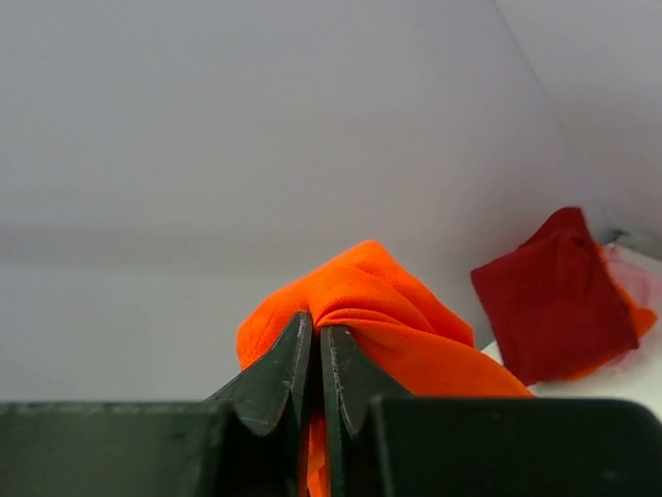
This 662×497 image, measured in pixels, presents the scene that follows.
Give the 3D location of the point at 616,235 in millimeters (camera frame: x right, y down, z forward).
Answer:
(503, -22, 860)

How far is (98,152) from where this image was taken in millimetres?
616

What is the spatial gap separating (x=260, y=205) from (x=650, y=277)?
58.3cm

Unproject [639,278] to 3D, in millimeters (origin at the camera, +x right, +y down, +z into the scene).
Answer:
(458, 45, 723)

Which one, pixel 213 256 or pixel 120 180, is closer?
pixel 120 180

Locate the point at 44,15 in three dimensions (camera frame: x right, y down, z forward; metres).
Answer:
(-0.338, -0.275, 0.556)

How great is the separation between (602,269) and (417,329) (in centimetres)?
61.2

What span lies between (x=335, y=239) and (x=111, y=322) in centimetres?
35.3

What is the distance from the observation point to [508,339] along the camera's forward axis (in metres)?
0.69

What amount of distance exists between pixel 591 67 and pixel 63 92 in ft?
2.20

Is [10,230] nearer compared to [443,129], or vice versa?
[10,230]

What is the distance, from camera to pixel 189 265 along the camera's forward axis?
0.69 metres

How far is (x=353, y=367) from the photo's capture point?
0.319 ft

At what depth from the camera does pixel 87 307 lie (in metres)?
0.68

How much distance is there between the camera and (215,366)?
0.75 meters

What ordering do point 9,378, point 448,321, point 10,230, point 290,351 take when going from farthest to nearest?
point 9,378 → point 10,230 → point 448,321 → point 290,351

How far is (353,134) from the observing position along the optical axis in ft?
2.29

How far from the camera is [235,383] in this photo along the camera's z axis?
8.9 centimetres

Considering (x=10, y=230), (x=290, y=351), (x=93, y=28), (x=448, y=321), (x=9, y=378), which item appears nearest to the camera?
(x=290, y=351)

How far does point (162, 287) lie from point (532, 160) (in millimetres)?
611

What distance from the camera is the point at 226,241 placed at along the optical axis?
2.286ft

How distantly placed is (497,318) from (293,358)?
663mm

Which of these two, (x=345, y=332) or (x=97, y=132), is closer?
(x=345, y=332)
